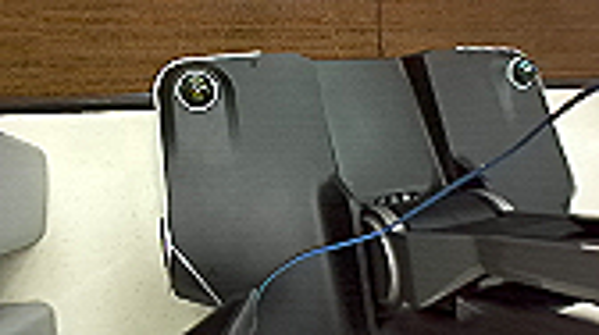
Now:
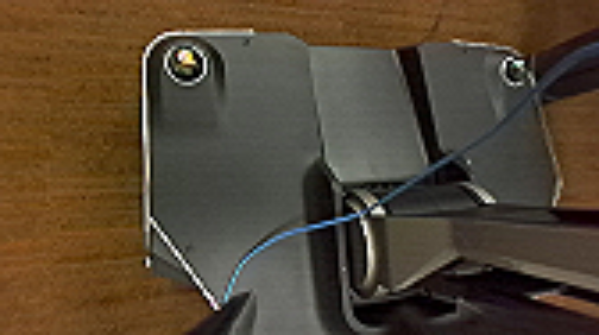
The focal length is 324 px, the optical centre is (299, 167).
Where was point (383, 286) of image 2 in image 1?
[408, 303]
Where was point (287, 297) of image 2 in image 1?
[311, 317]
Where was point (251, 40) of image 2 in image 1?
[258, 62]
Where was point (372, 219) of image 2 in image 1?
[393, 236]
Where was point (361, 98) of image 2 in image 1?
[370, 109]
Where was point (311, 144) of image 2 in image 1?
[326, 162]
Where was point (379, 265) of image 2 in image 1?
[402, 282]
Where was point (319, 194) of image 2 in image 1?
[336, 212]
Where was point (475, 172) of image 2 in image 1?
[490, 178]
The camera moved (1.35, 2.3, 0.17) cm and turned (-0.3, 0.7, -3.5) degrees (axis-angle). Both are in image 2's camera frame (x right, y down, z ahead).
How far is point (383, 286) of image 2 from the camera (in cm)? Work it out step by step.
Match in image 1: (408, 303)
Lens distortion: small
Corrected for the turn = (408, 303) rotated by (0.3, -0.7, 3.5) degrees = (395, 307)
Shift in y = 307 - 286 = 21 px
Pixels from centre = 307 - 167 = 140 px
Depth = (focal length * move down - pixels from centre * move ahead) / shift = (324 * 2.3 - 140 * 0.17) / 21 = (745.2 - 23.8) / 21 = 721.4 / 21 = 34.4 cm
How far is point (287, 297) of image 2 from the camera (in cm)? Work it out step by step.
Match in image 1: (311, 317)
Lens distortion: small
Corrected for the turn = (311, 317) rotated by (0.3, -0.7, 3.5) degrees = (298, 315)
Shift in y = 315 - 297 = 18 px
Pixels from centre = 315 - 167 = 148 px
Depth = (focal length * move down - pixels from centre * move ahead) / shift = (324 * 2.3 - 148 * 0.17) / 18 = (745.2 - 25.16) / 18 = 720.04 / 18 = 40.0 cm
